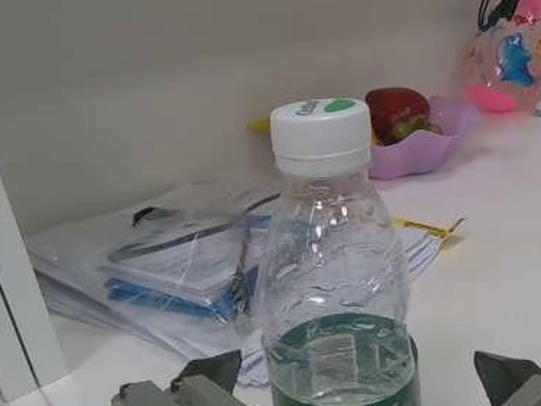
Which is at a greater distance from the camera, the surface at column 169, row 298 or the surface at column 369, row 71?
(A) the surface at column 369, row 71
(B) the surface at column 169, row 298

A

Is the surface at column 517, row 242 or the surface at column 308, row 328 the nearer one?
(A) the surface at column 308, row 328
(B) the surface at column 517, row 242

A

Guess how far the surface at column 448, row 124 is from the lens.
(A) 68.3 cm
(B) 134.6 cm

A

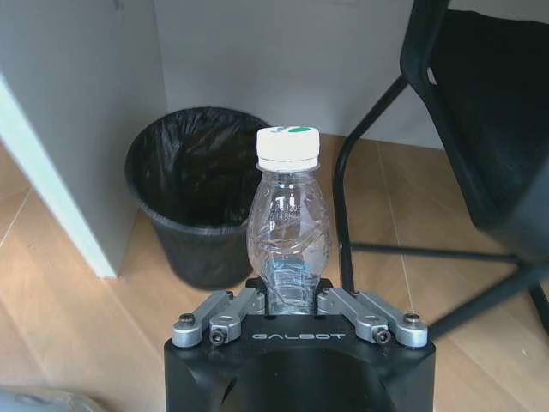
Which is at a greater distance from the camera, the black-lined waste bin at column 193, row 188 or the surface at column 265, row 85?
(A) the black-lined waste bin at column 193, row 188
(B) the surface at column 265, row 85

B

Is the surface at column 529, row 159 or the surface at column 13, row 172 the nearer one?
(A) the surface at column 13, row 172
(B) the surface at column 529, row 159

B

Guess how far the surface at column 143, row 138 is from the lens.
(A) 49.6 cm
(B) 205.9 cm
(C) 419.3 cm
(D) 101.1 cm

A

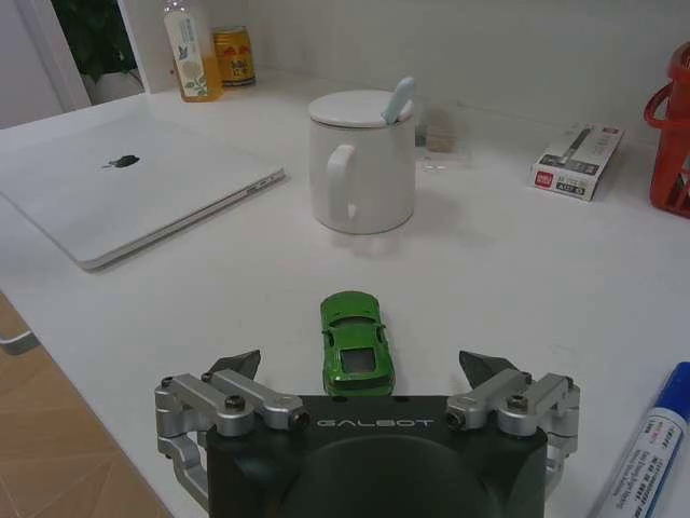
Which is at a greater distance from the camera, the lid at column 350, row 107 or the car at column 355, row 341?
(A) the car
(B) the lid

B

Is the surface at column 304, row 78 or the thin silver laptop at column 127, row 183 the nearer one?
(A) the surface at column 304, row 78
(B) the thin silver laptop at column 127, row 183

B

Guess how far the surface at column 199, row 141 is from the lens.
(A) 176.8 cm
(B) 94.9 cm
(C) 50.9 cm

C

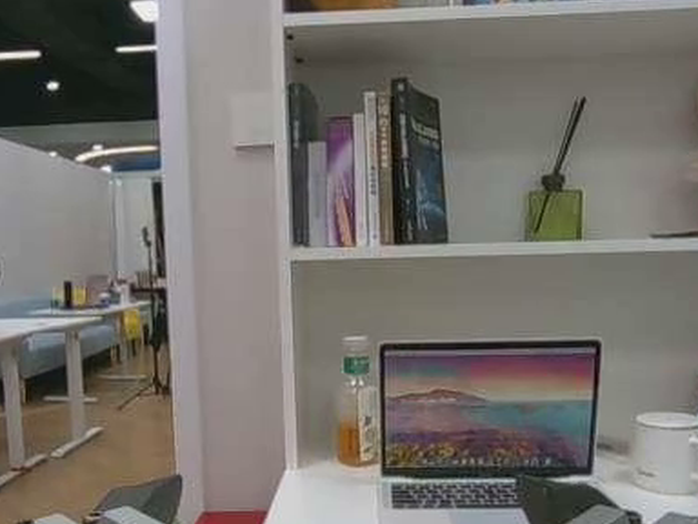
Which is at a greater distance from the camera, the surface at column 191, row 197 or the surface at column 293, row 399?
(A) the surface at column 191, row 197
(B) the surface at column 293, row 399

A

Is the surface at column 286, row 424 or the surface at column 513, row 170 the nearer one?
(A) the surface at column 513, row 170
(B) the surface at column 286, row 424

B

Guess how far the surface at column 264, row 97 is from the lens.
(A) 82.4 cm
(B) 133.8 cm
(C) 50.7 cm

B

